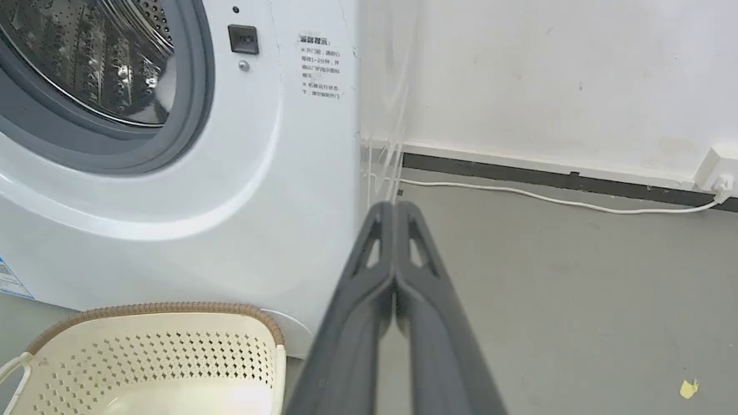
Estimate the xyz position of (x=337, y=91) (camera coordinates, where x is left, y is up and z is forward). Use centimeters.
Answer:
(2.4, 9.0, 31.1)

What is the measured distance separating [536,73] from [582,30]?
0.108 metres

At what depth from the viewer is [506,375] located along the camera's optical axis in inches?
24.22

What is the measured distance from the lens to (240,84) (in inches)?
13.69

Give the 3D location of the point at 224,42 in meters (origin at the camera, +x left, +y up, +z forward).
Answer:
(0.116, 0.134, 0.326)

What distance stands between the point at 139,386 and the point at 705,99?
3.596 feet

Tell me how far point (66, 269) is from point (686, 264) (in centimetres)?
106.9

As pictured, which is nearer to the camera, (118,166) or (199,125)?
(199,125)

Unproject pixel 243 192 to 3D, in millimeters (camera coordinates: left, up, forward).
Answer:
(128, 16, 418)

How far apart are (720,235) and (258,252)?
95.9 cm

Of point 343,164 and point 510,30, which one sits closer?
point 343,164

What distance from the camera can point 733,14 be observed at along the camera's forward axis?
0.652 m

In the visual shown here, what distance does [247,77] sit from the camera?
341 mm

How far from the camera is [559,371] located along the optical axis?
2.038 feet

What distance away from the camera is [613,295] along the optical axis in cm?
72.5

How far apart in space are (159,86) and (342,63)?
405 mm

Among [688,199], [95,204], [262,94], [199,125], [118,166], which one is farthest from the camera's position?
[688,199]

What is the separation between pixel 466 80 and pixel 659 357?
1.968 ft

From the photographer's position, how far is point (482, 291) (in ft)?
2.389

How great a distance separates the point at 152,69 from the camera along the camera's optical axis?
0.642 m

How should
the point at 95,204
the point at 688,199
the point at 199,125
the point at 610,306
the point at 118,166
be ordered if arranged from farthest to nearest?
the point at 688,199 > the point at 610,306 > the point at 95,204 > the point at 118,166 > the point at 199,125

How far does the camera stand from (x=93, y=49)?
0.591 meters

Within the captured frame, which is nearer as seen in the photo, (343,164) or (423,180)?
(343,164)
